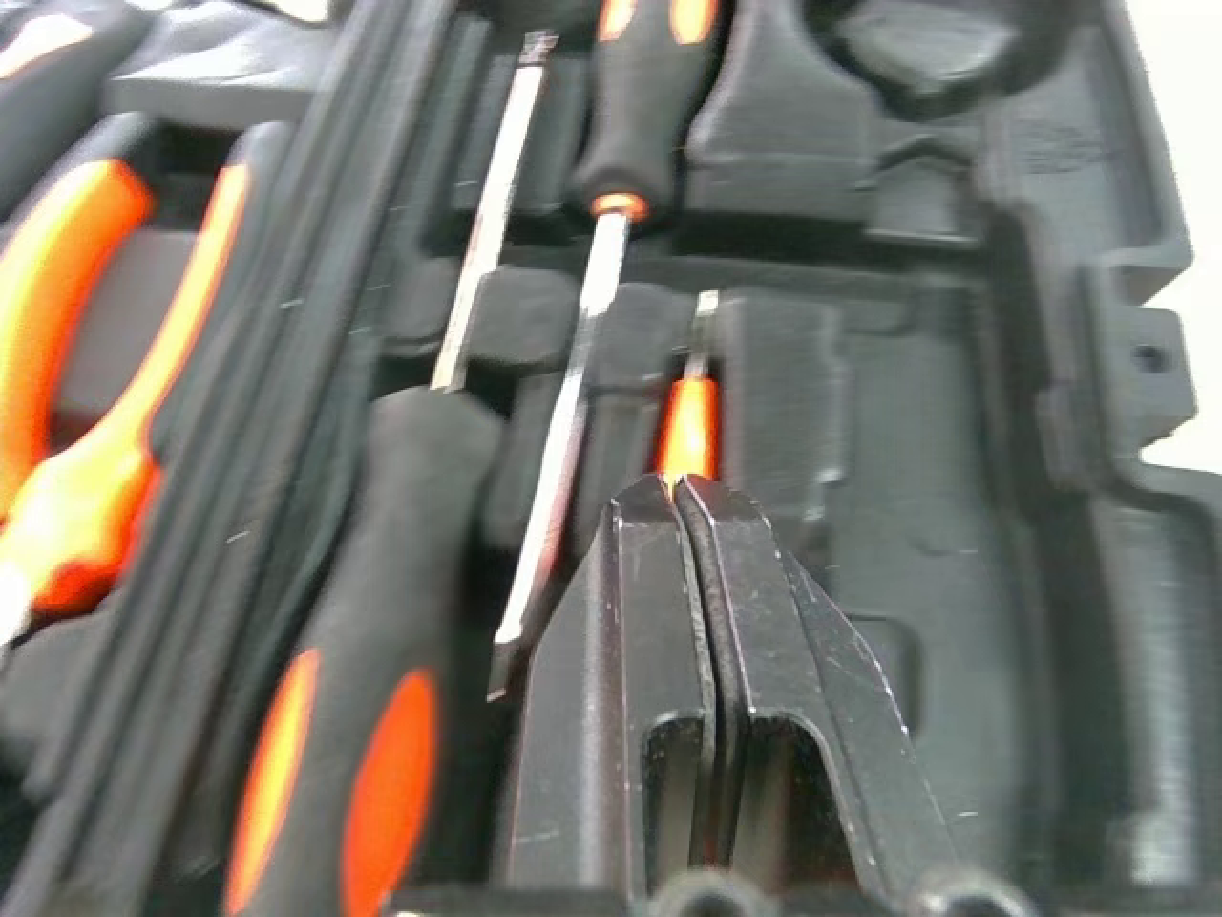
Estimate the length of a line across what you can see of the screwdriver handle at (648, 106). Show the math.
Real span ~ 2.1 cm
Edge pixels: (595, 98), (693, 114)
Span in the image = sqrt((693 - 595)**2 + (114 - 98)**2) = 99 px
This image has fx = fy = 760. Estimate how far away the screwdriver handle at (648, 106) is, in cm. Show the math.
Distance from the camera = focal length * real span / span in the image = 760 * 2.1 / 99 = 16.1 cm
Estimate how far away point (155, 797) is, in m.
0.104
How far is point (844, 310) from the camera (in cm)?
15.0
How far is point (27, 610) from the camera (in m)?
0.118
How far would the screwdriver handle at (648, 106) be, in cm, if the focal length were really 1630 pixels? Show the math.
Distance from the camera = focal length * real span / span in the image = 1630 * 2.1 / 99 = 34.6 cm
